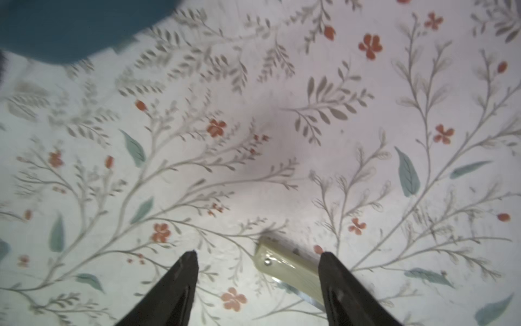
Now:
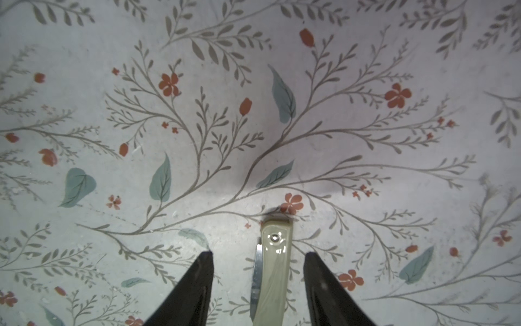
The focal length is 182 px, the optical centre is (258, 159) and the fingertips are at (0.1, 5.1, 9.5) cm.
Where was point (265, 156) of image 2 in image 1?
[132, 197]
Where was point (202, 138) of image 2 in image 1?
[82, 192]
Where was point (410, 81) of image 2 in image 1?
[221, 115]
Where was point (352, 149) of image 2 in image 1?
[195, 175]
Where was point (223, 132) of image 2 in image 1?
[96, 185]
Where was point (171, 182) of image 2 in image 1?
[65, 234]
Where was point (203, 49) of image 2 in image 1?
[74, 130]
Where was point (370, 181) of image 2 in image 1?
[218, 198]
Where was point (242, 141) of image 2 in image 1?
[111, 189]
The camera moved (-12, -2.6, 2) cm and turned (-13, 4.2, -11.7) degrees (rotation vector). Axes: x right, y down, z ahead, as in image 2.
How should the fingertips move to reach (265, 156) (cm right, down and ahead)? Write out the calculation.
In image 1: (132, 197)
Lens distortion: small
With the camera's turn undone = (132, 197) rotated by (13, -4.2, 11.7) degrees = (111, 127)
Disparity in x = 111 - 265 = -154 px
Pixels from centre = 111 - 258 = -147 px
Depth = (focal length × move right - pixels from centre × move ahead) / disparity = (182 × (-12) - (-147) × 2) / (-154) = (-2184 - (-294)) / (-154) = -1890 / (-154) = 12.3 cm
Right of the camera = (x - centre x) × depth / focal length = (265 - 258) × 12.3 / 182 = 0.5 cm
Down from the camera = (y - centre y) × depth / focal length = (156 - 159) × 12.3 / 182 = -0.2 cm
Offset = (right, down, depth) - fingertips = (0.5, -0.2, 12.3) - (0.1, 5.1, 9.5) = (0.4, -5.3, 2.8) cm
Between the fingers? no
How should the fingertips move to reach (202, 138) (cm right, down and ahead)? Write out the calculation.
In image 1: (82, 192)
Lens distortion: small
With the camera's turn undone = (82, 192) rotated by (13, -4.2, 11.7) degrees = (54, 111)
Disparity in x = 54 - 202 = -148 px
Pixels from centre = 54 - 258 = -204 px
Depth = (focal length × move right - pixels from centre × move ahead) / disparity = (182 × (-12) - (-204) × 2) / (-148) = (-2184 - (-408)) / (-148) = -1776 / (-148) = 12.0 cm
Right of the camera = (x - centre x) × depth / focal length = (202 - 258) × 12.0 / 182 = -3.7 cm
Down from the camera = (y - centre y) × depth / focal length = (138 - 159) × 12.0 / 182 = -1.4 cm
Offset = (right, down, depth) - fingertips = (-3.7, -1.4, 12.0) - (0.1, 5.1, 9.5) = (-3.8, -6.5, 2.5) cm
Between the fingers? no
